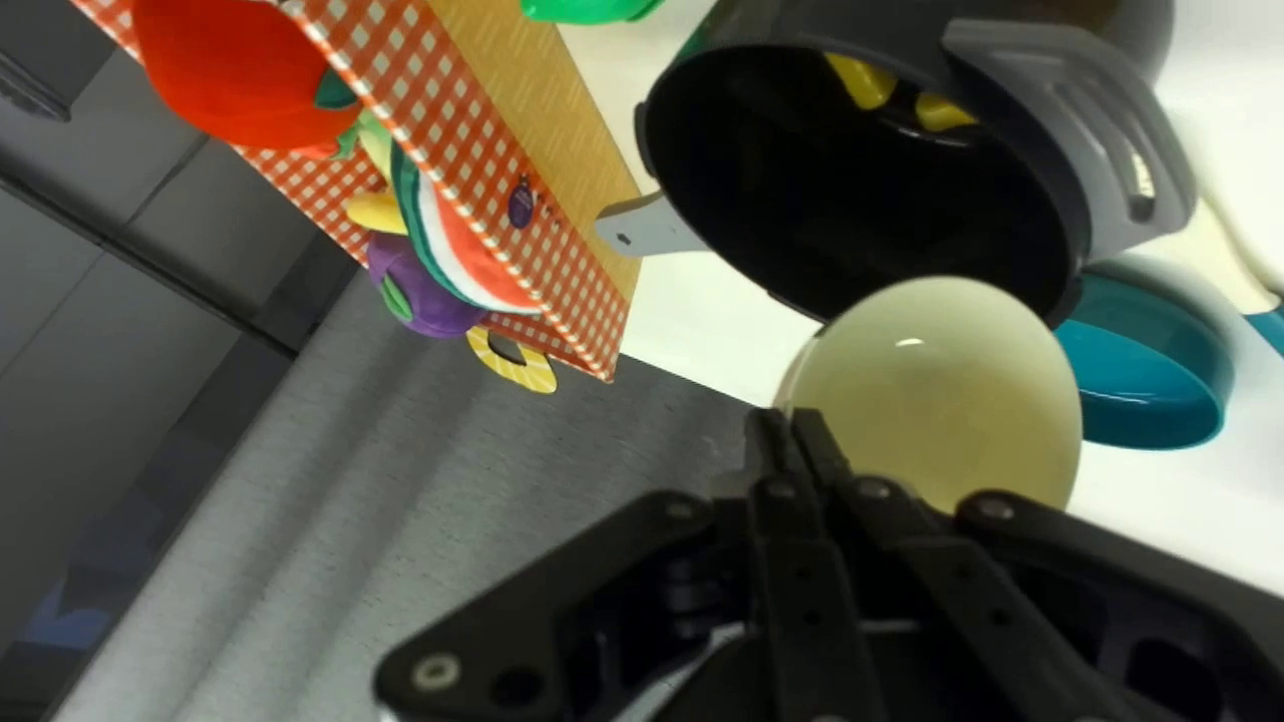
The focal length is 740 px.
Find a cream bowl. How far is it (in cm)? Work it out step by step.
Location: (953, 390)
Edge pixels: (818, 334), (1079, 448)
Apparent size = √((1079 - 818)² + (448 - 334)²) = 285 px
Physical size ≈ 6.9 cm
Distance = focal length · physical size / apparent size = 740 · 6.9 / 285 = 17.9 cm
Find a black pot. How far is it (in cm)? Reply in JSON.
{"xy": [803, 200], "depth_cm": 24.3}
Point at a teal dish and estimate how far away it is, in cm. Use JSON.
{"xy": [1155, 390], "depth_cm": 31.7}
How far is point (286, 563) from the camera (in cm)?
123.3
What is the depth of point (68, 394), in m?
1.863
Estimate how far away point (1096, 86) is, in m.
0.132
